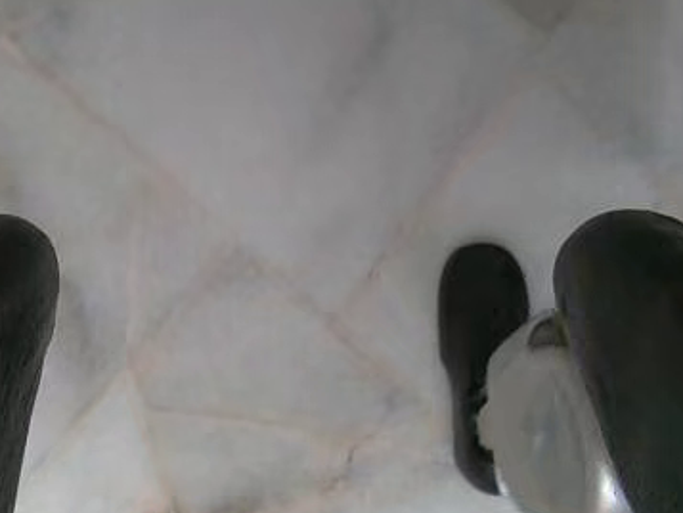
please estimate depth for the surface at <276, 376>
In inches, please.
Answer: 24.9 inches
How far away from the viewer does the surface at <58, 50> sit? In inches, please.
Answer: 24.6 inches
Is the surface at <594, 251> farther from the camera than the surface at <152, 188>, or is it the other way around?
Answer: the surface at <152, 188>
